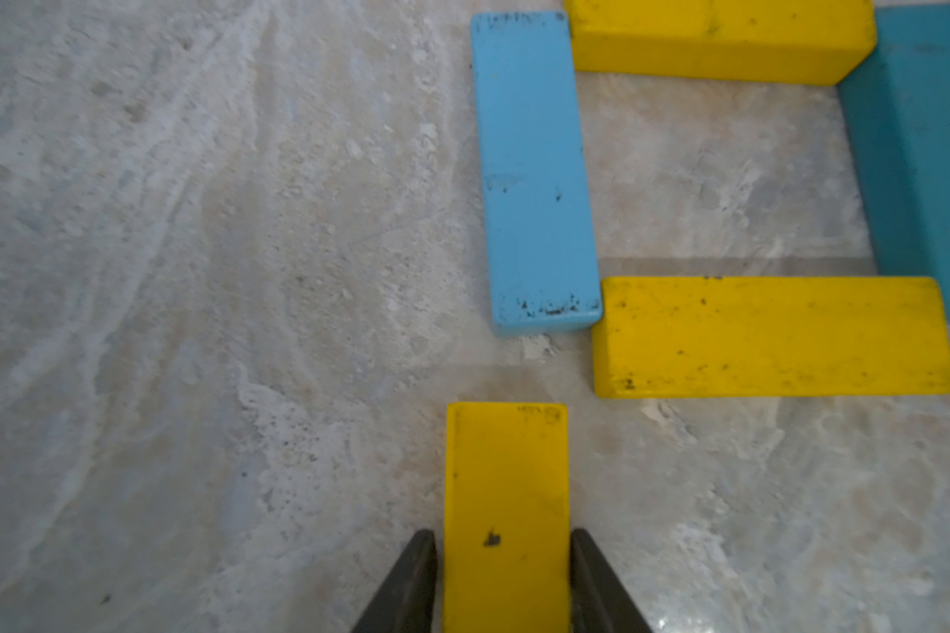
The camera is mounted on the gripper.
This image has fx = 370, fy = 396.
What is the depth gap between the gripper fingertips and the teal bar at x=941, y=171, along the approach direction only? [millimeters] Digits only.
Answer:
50
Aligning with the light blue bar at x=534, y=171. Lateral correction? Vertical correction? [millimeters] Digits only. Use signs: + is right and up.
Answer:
8, 80
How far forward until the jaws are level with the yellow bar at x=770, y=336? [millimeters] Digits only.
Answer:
23
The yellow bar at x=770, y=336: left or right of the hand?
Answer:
right
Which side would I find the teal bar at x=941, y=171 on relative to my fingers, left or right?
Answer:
right
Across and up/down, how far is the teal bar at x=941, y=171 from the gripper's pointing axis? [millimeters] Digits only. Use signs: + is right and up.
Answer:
123, 80
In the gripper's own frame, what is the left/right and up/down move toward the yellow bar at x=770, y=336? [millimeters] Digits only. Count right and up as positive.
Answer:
69, 45
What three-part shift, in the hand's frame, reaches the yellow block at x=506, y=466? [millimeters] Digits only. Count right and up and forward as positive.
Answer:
1, 28, -2
